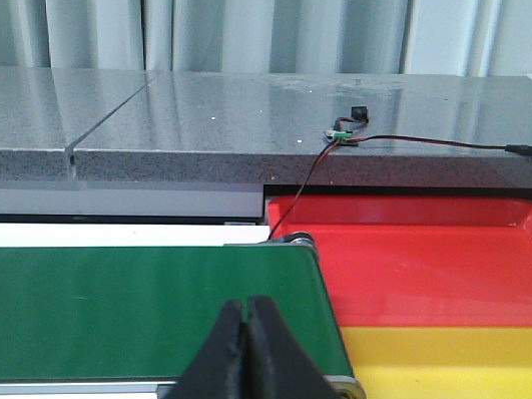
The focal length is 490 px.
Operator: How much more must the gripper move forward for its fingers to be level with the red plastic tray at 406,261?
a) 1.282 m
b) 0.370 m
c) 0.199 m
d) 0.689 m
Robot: b
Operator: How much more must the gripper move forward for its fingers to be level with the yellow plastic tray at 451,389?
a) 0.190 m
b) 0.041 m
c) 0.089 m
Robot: a
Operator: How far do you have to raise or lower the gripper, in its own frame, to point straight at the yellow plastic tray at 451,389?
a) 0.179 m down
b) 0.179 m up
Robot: a
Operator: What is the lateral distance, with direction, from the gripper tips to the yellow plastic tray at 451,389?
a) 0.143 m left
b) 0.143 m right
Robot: b
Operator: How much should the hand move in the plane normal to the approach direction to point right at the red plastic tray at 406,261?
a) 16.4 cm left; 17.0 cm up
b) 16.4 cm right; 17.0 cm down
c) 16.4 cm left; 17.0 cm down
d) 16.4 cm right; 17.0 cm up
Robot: b
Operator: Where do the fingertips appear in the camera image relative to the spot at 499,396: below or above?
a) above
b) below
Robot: a
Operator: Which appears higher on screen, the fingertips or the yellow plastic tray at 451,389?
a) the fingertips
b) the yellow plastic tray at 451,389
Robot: a
